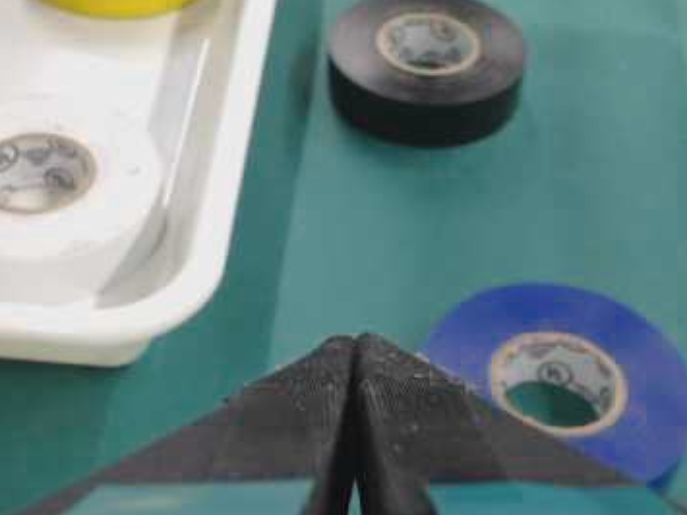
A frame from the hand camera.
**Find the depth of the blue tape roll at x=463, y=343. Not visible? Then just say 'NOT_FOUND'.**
Relative to the camera, the blue tape roll at x=463, y=343 sits at a depth of 0.301 metres.

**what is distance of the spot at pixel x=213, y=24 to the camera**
Along the camera's viewing axis, the spot at pixel x=213, y=24 is 0.410 metres out.

